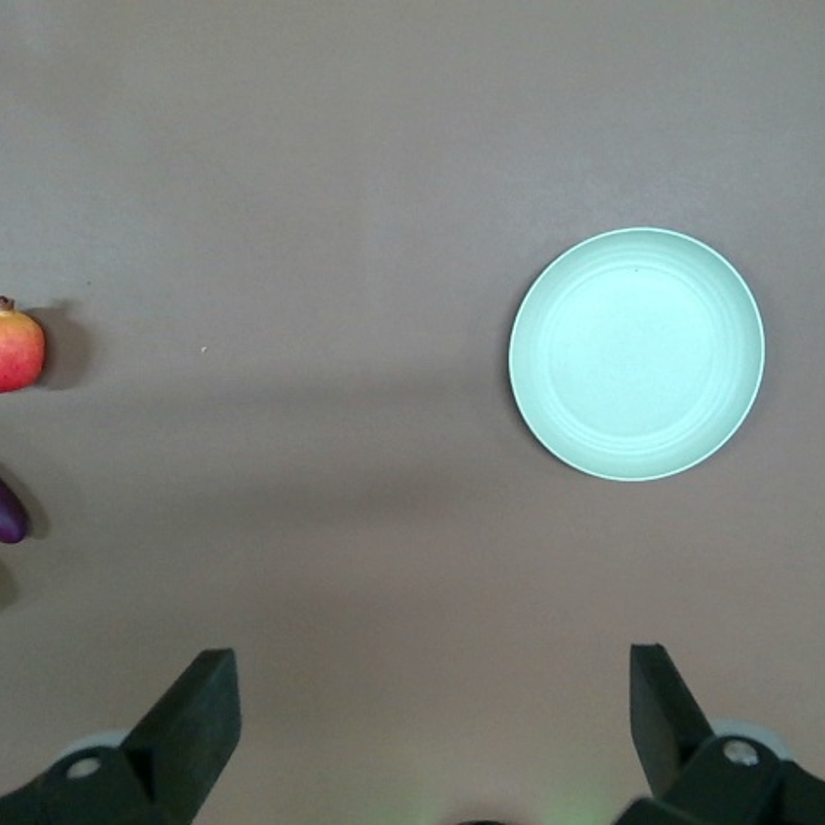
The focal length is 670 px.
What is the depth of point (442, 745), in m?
0.687
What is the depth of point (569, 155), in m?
0.579
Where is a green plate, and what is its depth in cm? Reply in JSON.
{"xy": [636, 348], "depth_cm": 59.8}
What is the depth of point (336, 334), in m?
0.616
